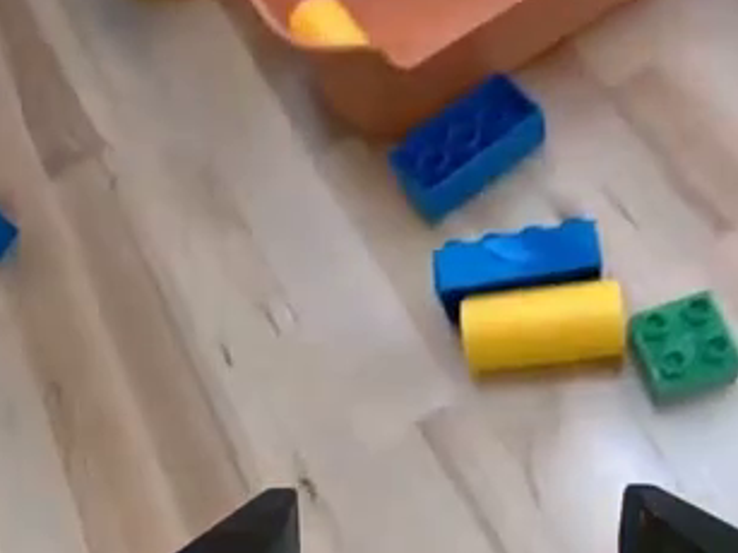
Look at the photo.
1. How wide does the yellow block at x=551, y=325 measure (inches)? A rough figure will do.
Roughly 1in.
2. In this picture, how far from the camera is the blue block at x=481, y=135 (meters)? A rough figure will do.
0.34m, roughly.
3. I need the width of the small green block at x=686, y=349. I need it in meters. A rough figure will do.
I'd put it at 0.03m.
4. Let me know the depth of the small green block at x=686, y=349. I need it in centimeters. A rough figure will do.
About 28cm.
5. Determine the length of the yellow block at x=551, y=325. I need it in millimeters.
close to 60mm
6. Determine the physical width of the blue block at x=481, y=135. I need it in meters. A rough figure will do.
Close to 0.04m.
